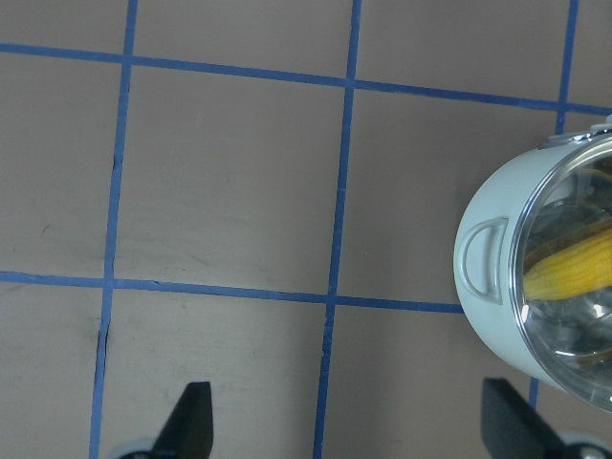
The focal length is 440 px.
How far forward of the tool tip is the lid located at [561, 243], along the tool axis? Around 29.0 centimetres forward.
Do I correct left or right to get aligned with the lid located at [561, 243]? I'm going with right.
